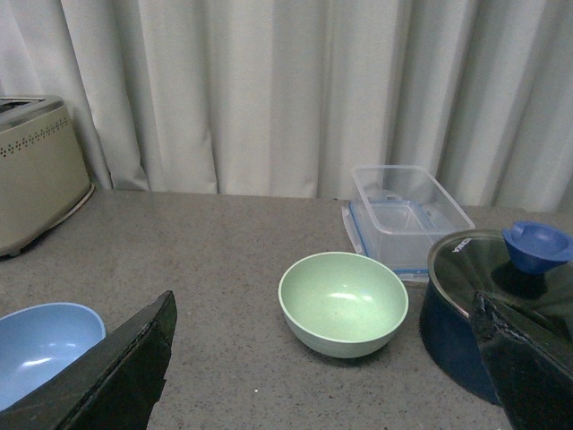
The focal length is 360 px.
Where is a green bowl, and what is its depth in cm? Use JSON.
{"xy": [343, 300], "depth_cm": 43.0}
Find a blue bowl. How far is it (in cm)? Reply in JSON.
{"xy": [538, 246], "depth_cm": 31.8}
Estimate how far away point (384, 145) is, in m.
0.624
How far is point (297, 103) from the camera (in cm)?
59.3
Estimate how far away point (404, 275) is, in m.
0.477
